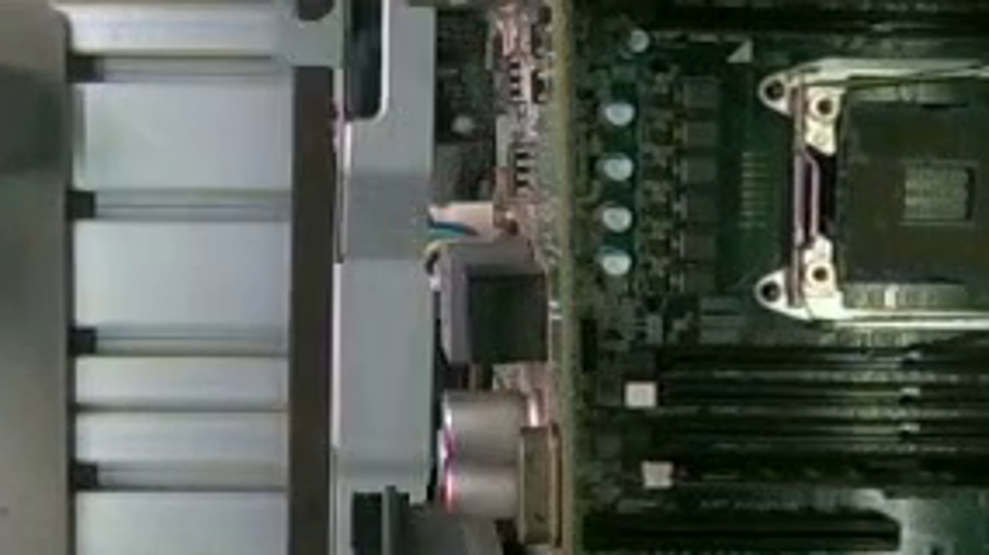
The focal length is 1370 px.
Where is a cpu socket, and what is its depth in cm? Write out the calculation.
Location: (938, 168)
Edges: (924, 64), (924, 320)
Apparent span = 320 - 64 = 256 px
True span ≈ 7.1 cm
Depth = focal length * true span / apparent span = 1370 * 7.1 / 256 = 38.0 cm
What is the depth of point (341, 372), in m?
0.230
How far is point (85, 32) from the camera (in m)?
0.393
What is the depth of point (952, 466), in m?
0.381
